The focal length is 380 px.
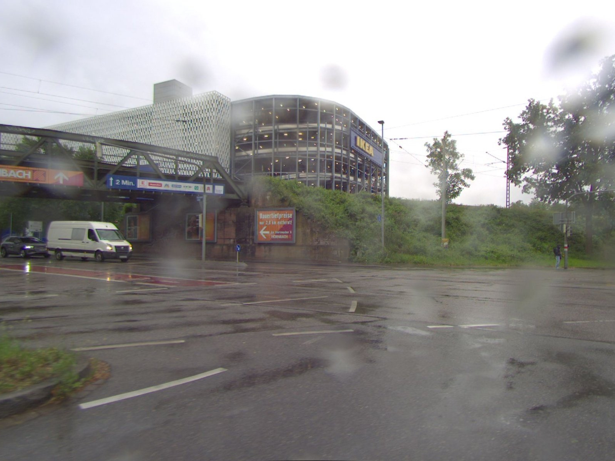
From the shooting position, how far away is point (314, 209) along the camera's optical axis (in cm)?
3054

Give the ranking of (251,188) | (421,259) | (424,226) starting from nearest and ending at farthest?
(421,259) → (251,188) → (424,226)

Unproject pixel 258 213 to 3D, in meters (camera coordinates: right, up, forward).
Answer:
(-4.17, 1.42, 32.21)

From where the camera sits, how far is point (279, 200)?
31526 millimetres

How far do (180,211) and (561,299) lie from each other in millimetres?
32993

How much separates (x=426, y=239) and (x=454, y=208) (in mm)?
14664

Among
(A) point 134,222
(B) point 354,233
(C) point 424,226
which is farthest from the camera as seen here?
(A) point 134,222

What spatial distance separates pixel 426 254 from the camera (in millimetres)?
27887

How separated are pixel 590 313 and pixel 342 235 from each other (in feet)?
70.8

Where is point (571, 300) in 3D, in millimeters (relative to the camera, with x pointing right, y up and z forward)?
(6872, -1739, 9718)

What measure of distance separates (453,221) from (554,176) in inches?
630

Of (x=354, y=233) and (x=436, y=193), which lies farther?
(x=436, y=193)

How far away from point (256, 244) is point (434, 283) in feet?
69.9

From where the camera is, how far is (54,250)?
2656 centimetres

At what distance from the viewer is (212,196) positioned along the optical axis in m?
36.4

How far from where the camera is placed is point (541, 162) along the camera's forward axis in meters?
39.8

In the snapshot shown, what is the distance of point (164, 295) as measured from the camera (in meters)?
10.1

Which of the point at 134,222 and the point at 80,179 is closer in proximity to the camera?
the point at 80,179

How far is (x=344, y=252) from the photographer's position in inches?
1133

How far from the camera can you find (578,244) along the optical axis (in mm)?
44298

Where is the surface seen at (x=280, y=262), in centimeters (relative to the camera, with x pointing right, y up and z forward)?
(-222, -254, 3139)

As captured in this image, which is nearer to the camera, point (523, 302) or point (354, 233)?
point (523, 302)

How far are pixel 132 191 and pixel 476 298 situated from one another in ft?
98.9
